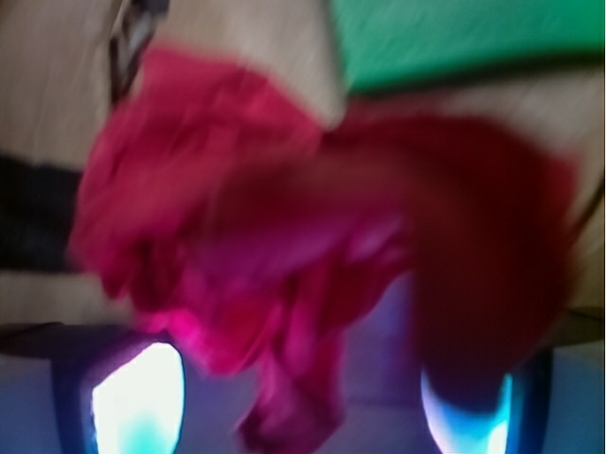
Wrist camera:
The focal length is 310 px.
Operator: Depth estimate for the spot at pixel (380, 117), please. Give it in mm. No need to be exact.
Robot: About 60 mm.
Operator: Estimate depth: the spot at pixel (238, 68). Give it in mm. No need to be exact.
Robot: About 62 mm.
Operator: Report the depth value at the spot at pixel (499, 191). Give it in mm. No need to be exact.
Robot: About 58 mm.
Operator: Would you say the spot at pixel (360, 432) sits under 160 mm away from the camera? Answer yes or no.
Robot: Yes.
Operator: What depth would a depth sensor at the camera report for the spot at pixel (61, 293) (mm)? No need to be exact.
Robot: About 78 mm.
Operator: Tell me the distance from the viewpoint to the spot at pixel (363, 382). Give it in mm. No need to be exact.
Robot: About 72 mm.
